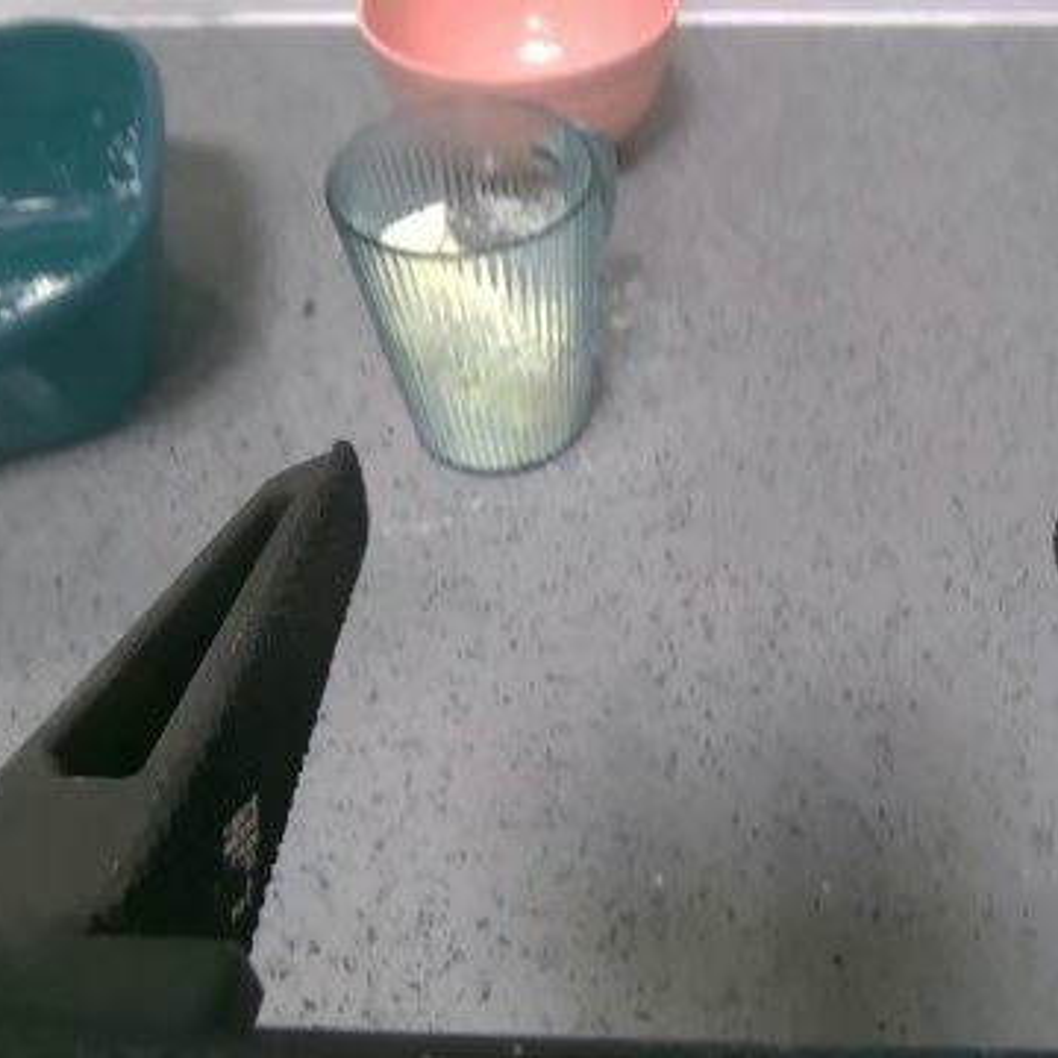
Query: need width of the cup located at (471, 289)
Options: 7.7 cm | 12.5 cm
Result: 7.7 cm
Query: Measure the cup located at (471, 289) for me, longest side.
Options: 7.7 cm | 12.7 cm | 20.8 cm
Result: 12.7 cm
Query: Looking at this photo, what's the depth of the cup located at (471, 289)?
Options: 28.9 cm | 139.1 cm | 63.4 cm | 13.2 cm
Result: 28.9 cm
